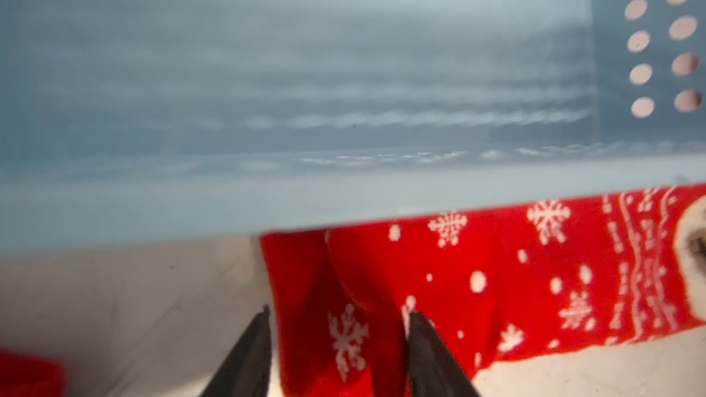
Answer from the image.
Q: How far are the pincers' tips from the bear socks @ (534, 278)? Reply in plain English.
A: Measured from the fingertips, the bear socks @ (534, 278) is 0.084 m away.
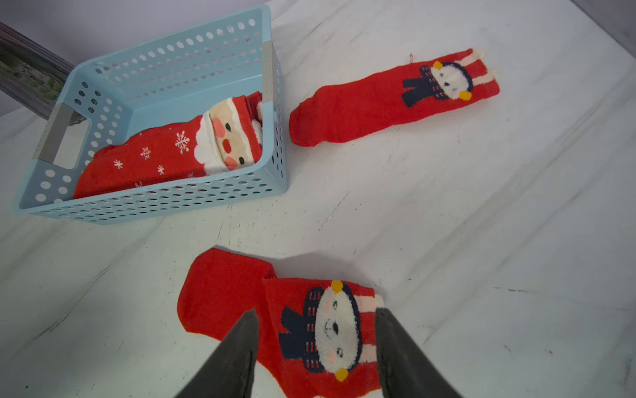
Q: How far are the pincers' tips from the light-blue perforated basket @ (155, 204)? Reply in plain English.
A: Measured from the fingertips, the light-blue perforated basket @ (155, 204) is 0.246 m away.
